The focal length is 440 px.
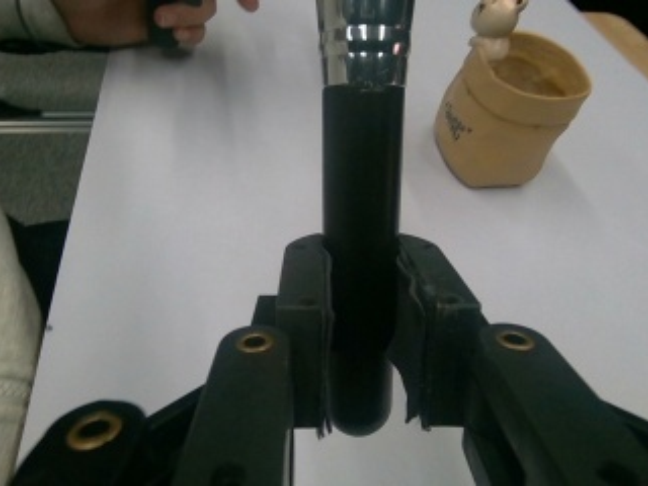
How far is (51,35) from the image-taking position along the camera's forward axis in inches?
12.83

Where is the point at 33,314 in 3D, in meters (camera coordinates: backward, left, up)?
(-0.224, 0.149, -0.037)

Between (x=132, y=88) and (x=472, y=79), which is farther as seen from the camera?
(x=132, y=88)

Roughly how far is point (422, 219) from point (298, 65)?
0.18 meters

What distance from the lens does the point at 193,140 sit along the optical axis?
0.30 meters

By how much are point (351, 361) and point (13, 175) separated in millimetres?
1261

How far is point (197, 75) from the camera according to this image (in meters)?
0.34

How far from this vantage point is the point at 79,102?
126.4 centimetres

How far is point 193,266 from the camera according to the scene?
239 millimetres

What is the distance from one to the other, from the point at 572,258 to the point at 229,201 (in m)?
0.22

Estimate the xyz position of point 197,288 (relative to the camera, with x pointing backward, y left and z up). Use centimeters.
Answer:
(-23.1, 6.6, -2.4)

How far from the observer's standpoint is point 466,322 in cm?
6.9

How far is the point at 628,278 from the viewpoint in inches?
10.81

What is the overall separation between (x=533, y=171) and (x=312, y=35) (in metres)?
0.23

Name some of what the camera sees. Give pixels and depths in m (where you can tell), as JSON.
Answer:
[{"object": "handle", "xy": [363, 203], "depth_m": 0.079}, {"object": "silver ferrule", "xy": [363, 39]}]

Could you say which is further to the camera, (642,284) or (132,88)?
(132,88)

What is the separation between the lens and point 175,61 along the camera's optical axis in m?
0.35
